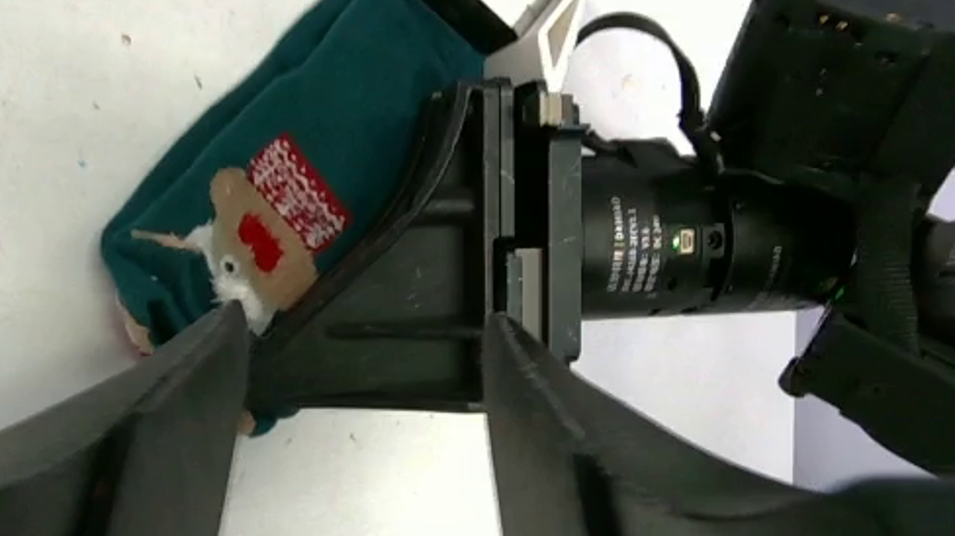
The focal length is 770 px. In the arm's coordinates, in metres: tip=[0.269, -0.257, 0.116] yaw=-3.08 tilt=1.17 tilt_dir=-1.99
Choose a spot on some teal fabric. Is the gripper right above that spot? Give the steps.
Teal fabric: at (339, 89)
Going straight down, the gripper lands at: (130, 313)
Offset right in the picture: about 0.075 m
Offset up in the picture: about 0.078 m
Picture right, in the arm's axes = (cos(yaw), sin(yaw)) = (cos(-3.08), sin(-3.08)) = (-0.998, -0.062)
Picture up, in the arm's axes = (-sin(yaw), cos(yaw)) = (0.062, -0.998)
Move = offset right * picture right + offset up * picture up = 0.075 * (-0.998, -0.062) + 0.078 * (0.062, -0.998) = (-0.070, -0.082) m
Target = tip + move = (0.269, -0.257) + (-0.070, -0.082) = (0.199, -0.339) m
Length of the move = sqrt((-0.070)^2 + (-0.082)^2) = 0.108 m
Lined up (within 0.02 m)? 0.108 >= 0.02, so no
